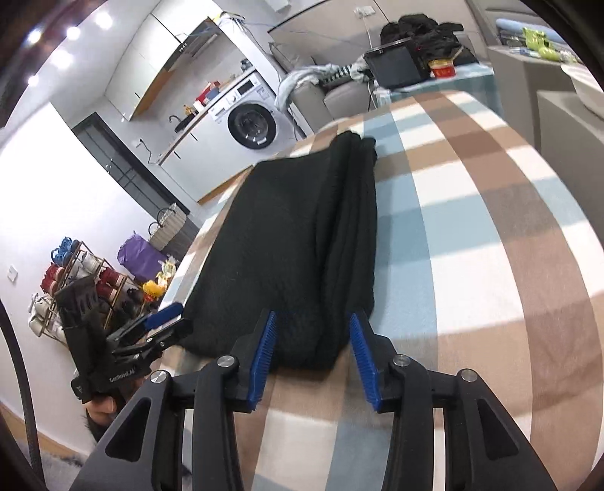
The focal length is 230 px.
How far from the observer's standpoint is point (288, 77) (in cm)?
134.6

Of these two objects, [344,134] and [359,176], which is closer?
[359,176]

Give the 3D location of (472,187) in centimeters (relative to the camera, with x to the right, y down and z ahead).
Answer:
(16.6, -7.6, 18.8)

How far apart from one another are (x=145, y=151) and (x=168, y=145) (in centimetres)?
38.5

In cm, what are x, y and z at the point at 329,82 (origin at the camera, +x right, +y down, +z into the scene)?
(14.8, -140.8, 141.5)

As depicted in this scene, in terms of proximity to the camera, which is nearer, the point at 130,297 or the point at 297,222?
the point at 297,222

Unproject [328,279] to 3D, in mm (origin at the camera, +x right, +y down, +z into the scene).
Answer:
(15, 15, 192)

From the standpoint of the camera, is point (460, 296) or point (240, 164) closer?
point (460, 296)

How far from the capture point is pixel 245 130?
77.51 inches

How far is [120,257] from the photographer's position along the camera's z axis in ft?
4.339

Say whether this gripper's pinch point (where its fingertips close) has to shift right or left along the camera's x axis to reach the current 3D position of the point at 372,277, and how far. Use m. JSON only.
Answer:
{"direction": "right", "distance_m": 0.050}

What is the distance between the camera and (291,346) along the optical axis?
17.3 centimetres

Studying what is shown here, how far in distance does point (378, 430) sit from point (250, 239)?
0.260 metres

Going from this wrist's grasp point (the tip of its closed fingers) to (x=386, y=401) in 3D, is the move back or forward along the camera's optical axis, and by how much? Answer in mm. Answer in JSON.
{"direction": "back", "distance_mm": 67}

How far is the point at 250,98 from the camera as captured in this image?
5.388 feet

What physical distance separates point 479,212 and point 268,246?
0.743 ft

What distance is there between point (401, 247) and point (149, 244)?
73.86 inches

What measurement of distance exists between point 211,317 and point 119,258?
171.0cm

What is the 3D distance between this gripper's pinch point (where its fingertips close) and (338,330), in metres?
0.047

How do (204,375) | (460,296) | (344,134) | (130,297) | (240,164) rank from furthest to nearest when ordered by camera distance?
(240,164) > (130,297) > (344,134) > (460,296) > (204,375)

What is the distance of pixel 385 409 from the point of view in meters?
0.064

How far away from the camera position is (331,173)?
25.8 centimetres

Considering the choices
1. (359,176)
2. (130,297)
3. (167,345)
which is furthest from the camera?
(130,297)

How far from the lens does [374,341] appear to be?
0.092 metres

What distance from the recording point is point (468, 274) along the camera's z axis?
147 mm

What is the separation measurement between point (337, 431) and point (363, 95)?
178.4 cm

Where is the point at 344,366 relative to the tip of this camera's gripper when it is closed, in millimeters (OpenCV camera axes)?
(24, 43, 33)
